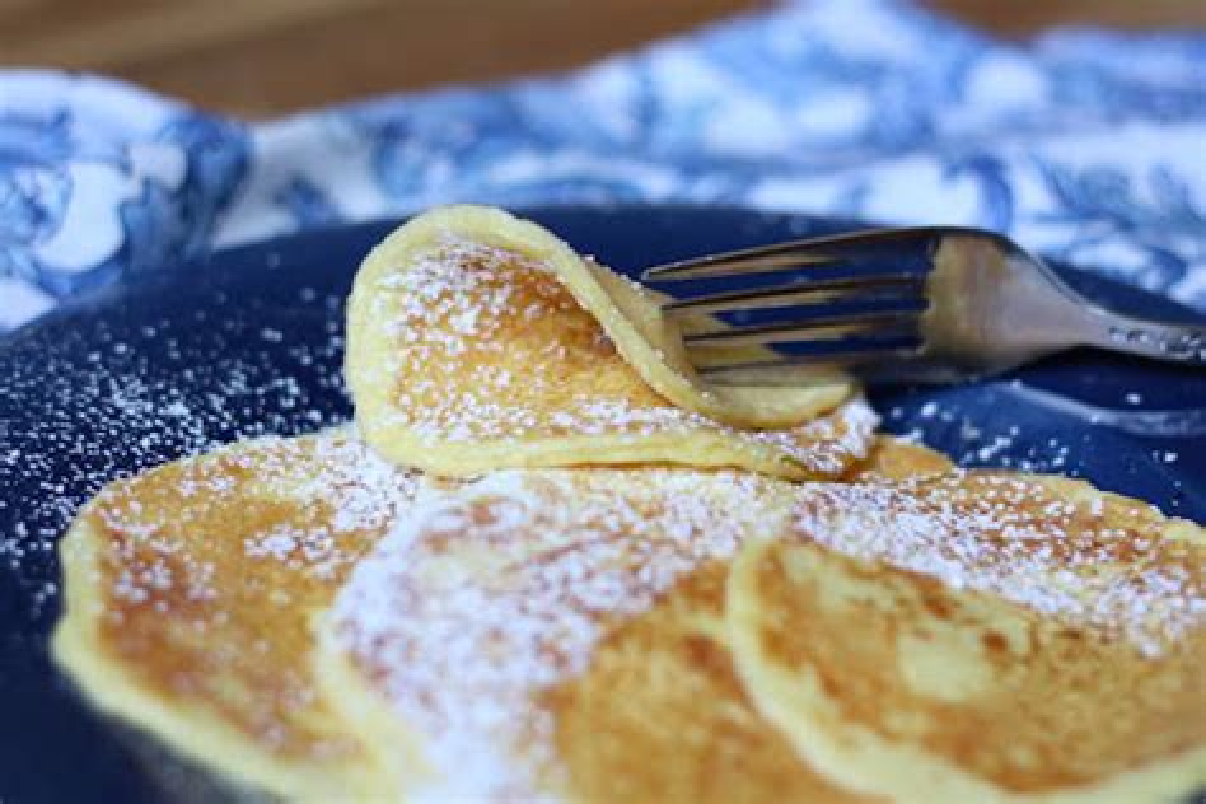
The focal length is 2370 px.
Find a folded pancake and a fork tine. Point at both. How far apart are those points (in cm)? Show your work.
Folded pancake: pixel (555, 365), depth ≈ 34.2 cm
Fork tine: pixel (792, 255), depth ≈ 35.4 cm
Gap in the image plane ≈ 3.9 cm
Depth gap = 35.4 − 34.2 = 1.2 cm
Straight-line distance = √(gap in the image plane² + depth gap²) = √(3.9² + 1.2²) = 4.1 cm
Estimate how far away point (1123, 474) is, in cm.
34.8
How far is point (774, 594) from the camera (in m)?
0.299
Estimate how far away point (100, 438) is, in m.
0.337
